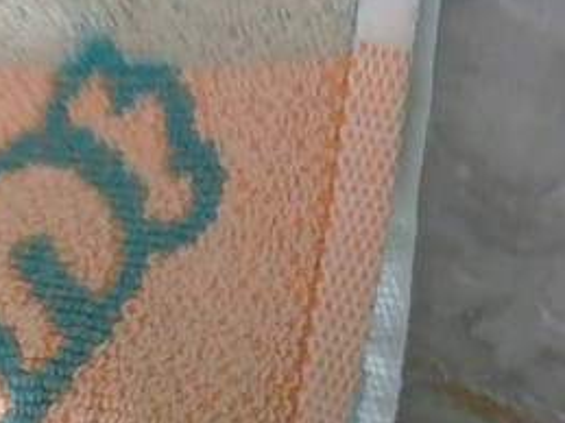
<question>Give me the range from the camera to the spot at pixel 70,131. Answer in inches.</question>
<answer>~4.6 in.</answer>
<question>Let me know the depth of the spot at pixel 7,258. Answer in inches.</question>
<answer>~4.5 in.</answer>
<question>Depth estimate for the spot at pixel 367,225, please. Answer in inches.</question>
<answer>~4.3 in.</answer>
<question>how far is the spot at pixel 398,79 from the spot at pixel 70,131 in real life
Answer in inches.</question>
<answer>~1.7 in.</answer>
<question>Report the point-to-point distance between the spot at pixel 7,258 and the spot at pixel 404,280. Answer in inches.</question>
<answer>~2.1 in.</answer>
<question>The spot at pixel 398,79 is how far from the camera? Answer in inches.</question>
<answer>~4.4 in.</answer>
